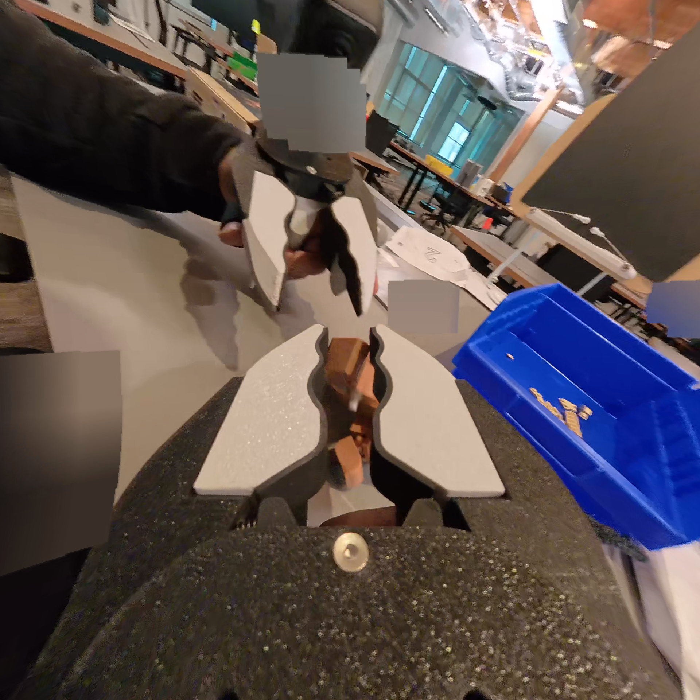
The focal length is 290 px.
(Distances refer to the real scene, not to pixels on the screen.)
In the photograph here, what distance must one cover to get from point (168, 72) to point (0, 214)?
0.983m

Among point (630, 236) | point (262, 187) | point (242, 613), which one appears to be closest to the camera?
point (242, 613)

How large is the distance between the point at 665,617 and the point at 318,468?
29.2 cm

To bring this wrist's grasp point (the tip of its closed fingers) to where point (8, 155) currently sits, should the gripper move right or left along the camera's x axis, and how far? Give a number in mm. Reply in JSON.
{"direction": "left", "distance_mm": 274}

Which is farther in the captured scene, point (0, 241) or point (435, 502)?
point (0, 241)

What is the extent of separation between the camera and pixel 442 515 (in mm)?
64

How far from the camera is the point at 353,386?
0.459 feet

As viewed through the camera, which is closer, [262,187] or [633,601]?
[262,187]

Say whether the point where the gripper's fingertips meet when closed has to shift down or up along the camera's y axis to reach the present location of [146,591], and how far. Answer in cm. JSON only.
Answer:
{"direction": "down", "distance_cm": 4.6}

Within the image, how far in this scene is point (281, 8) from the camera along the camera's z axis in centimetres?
334.2

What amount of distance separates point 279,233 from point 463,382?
0.140 meters

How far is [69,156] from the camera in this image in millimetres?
237

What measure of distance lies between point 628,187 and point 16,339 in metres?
1.585

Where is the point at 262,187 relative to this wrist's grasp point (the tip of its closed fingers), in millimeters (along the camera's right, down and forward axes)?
(-55, -93, 41)

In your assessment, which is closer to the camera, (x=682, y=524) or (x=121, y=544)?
(x=121, y=544)

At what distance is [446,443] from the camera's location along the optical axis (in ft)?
0.241

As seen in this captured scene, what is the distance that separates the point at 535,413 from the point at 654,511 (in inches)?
3.80

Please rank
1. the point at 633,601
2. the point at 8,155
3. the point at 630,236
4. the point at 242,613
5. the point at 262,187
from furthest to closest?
the point at 630,236 → the point at 8,155 → the point at 633,601 → the point at 262,187 → the point at 242,613

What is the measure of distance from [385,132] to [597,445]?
3483mm

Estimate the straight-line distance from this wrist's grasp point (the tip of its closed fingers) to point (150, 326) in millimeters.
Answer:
149

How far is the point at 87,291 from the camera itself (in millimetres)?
201

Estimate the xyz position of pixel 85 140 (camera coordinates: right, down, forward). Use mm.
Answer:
(-209, -165, 231)

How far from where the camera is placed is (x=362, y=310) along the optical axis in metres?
0.193

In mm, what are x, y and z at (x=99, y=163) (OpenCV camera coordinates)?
(-207, -154, 243)

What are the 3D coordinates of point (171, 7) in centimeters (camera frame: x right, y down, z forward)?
(-226.4, -434.5, 372.6)

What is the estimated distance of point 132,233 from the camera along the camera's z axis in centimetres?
26.3

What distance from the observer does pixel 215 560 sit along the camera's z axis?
48 mm
